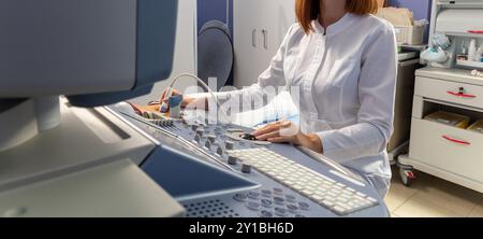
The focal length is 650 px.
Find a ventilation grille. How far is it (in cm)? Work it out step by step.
Position in the image: (209, 210)
Edges: (185, 208), (238, 214)
Size in pixels = sqrt((238 - 185)^2 + (214 - 208)^2) = 53 px
True size: about 9.1 cm
Depth = focal length * true size / size in pixels = 650 * 9.1 / 53 = 111.6 cm
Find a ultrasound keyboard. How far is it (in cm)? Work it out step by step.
Position in the image: (248, 173)
Edges: (113, 111), (388, 212)
Size in pixels = sqrt((388 - 113)^2 + (212 - 111)^2) = 293 px
True size: about 53.7 cm
Depth = focal length * true size / size in pixels = 650 * 53.7 / 293 = 119.1 cm
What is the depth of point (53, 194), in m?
0.972
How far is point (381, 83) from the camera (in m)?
1.727
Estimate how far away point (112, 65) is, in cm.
98.0
